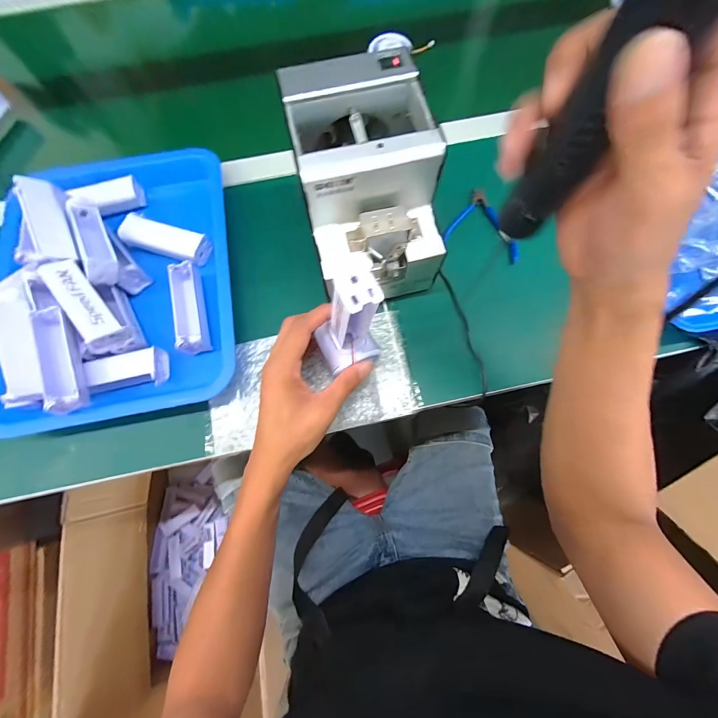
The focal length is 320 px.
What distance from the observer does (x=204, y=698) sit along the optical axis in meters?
0.263

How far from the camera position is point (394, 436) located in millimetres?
1021

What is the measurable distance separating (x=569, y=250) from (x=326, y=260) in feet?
0.653

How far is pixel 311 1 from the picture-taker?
59.2cm

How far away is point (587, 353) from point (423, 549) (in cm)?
35.3

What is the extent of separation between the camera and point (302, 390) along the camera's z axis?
0.925 feet

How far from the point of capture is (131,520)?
2.383ft

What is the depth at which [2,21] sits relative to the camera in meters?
0.641

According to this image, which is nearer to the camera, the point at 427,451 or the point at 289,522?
the point at 289,522

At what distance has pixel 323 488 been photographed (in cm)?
53.8

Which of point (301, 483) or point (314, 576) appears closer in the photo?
point (314, 576)

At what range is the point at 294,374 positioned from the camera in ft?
0.923

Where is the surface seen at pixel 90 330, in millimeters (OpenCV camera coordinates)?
(-262, -28, 311)

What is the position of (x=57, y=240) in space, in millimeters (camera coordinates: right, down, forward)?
(-343, -135, 362)

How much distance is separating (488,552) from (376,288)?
41.3 cm

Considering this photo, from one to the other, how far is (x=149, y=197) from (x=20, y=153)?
32.2cm

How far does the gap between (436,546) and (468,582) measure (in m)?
0.059

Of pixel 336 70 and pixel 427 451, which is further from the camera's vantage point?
pixel 427 451

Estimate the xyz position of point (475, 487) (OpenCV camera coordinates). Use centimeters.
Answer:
(18.4, 20.3, 50.4)

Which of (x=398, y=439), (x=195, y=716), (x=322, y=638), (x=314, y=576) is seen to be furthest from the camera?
(x=398, y=439)

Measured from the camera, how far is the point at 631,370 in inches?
8.80

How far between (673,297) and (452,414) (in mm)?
383

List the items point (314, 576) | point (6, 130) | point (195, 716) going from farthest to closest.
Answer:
1. point (6, 130)
2. point (314, 576)
3. point (195, 716)
